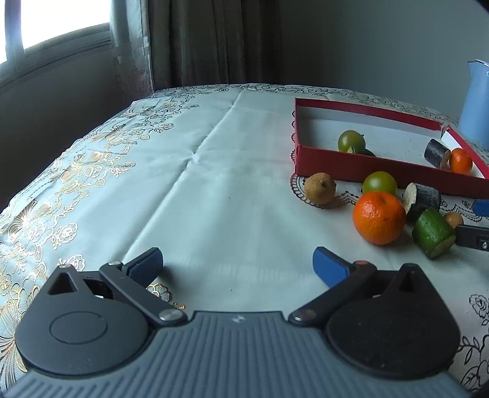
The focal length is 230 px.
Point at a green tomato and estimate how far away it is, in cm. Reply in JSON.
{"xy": [350, 138], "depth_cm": 23.6}
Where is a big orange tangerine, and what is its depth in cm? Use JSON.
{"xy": [379, 214], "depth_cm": 14.5}
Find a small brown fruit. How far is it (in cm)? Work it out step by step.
Position in the image: (320, 187)
Edges: (312, 175), (327, 202)
Apparent size = √((327 - 312)² + (202 - 175)²) = 31 px
True size ≈ 2.7 cm
Depth = focal length · true size / apparent size = 230 · 2.7 / 31 = 20.0 cm
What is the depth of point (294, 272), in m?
0.146
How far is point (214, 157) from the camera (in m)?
0.269
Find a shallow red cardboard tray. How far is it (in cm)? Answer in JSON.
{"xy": [343, 166], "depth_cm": 21.0}
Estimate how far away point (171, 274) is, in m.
0.148
